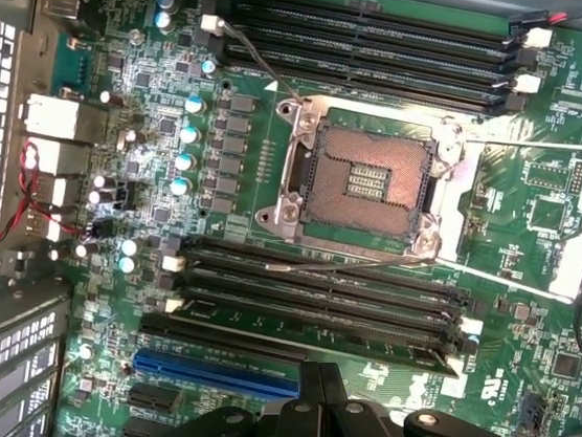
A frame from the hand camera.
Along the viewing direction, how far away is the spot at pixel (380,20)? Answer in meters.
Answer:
0.201 meters
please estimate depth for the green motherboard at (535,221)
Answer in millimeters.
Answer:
210 millimeters
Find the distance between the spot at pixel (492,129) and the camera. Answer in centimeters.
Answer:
20.6 centimeters
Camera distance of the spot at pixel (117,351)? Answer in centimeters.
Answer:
22.6 centimeters
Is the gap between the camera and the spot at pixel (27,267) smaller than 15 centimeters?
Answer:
no
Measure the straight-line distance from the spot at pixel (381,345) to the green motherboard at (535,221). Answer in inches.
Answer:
4.0 inches
